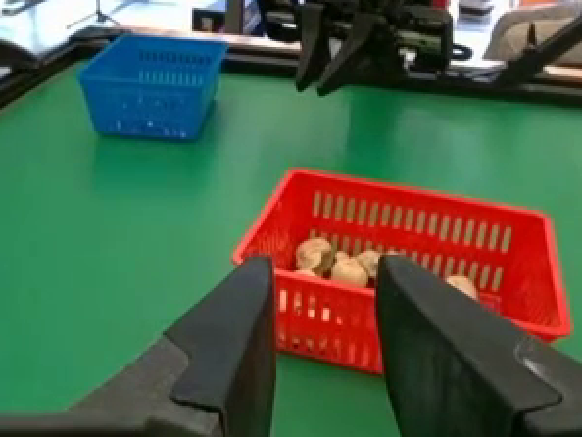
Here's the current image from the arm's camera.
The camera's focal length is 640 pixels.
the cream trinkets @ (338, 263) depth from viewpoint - 36.3 centimetres
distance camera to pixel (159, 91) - 51.4 centimetres
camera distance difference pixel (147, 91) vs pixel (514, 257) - 14.3 centimetres
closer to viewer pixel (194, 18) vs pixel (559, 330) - Pixel (559, 330)
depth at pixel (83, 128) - 55.3 centimetres
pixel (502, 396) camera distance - 6.3 centimetres
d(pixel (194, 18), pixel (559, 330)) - 243.2 centimetres
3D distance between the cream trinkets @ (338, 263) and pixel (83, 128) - 30.3 centimetres
